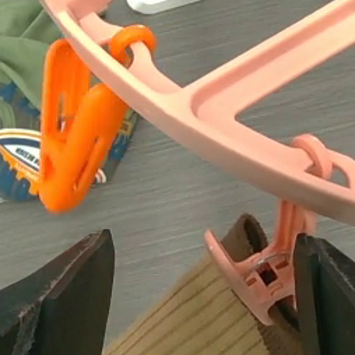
far object the surface at (40,316) vs the surface at (116,173): the surface at (116,173)
shallower of the surface at (352,346) and the surface at (25,111): the surface at (352,346)
the surface at (288,126) camera range: 55.6 centimeters
viewer distance to the surface at (161,254): 53.3 centimeters
range to the surface at (318,116): 55.5 centimeters
range the surface at (318,116) to the surface at (116,173): 21.5 centimeters
